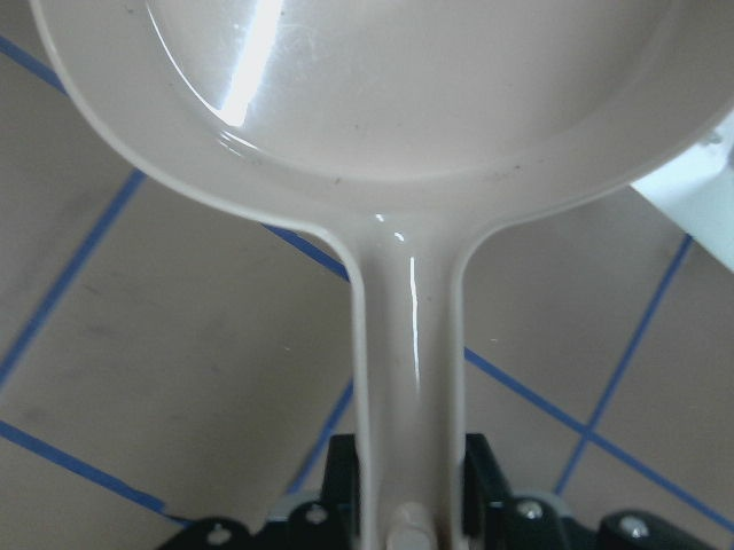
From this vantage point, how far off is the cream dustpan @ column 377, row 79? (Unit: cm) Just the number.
20.1

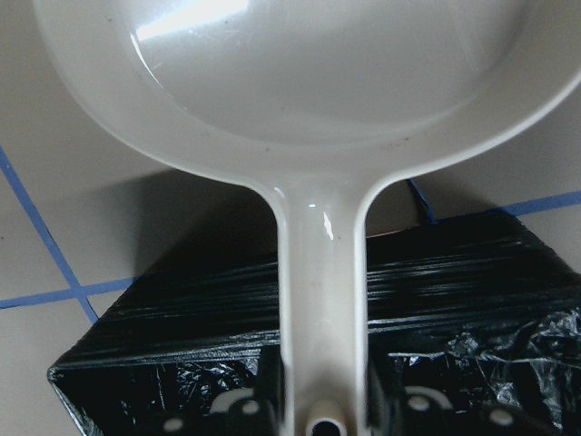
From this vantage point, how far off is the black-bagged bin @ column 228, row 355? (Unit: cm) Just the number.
23.2

